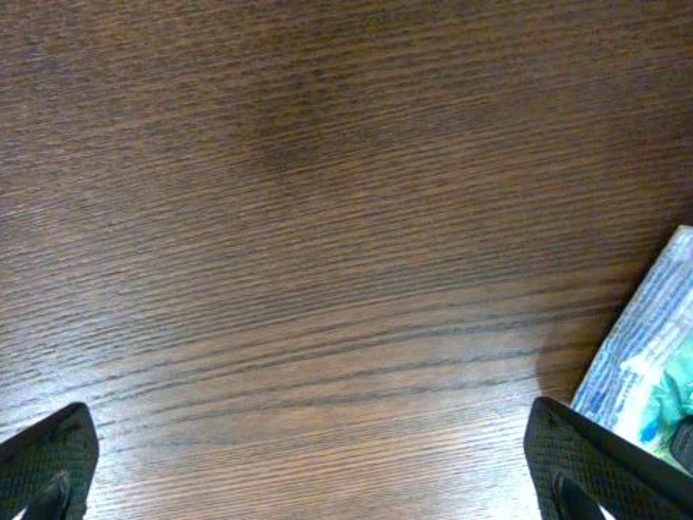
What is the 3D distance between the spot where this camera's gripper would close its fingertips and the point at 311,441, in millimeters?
73

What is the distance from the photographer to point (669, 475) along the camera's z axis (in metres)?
0.066

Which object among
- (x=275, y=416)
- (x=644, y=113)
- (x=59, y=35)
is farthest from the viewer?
(x=275, y=416)

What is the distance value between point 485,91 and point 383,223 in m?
0.044

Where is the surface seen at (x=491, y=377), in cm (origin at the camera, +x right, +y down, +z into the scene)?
(4.8, 3.9, 16.0)

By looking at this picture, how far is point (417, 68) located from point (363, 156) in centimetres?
2.6

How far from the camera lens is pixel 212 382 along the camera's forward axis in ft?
0.489

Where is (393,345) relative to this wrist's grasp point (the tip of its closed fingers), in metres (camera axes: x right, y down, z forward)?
(0.022, -0.006, 0.057)

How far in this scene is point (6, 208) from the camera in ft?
0.400

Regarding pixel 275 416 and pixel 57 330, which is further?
pixel 275 416

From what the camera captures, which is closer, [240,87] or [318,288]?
[240,87]

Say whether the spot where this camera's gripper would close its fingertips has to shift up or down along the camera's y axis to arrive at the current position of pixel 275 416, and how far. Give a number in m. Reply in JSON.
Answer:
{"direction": "down", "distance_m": 0.019}

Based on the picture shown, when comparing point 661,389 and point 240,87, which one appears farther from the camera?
point 661,389

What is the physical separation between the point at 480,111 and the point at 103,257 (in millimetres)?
113

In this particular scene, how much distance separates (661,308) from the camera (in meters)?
0.148

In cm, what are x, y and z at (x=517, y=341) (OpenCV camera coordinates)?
(5.5, 2.7, 15.6)

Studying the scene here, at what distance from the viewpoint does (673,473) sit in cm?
6.7

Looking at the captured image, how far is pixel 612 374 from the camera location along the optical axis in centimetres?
15.7

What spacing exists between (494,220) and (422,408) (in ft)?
0.224

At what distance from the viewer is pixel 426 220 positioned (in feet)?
0.450

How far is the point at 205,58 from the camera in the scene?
11.5cm

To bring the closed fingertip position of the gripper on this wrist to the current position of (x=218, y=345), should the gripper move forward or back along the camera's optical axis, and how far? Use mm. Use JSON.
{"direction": "forward", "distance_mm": 50}

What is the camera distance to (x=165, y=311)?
0.138 metres

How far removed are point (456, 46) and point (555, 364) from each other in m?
0.107

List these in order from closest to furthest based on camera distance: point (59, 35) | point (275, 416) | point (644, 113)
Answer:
point (59, 35) → point (644, 113) → point (275, 416)

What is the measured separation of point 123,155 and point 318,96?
0.054m

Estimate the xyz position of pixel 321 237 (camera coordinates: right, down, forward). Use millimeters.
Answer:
(-8, -6, 135)
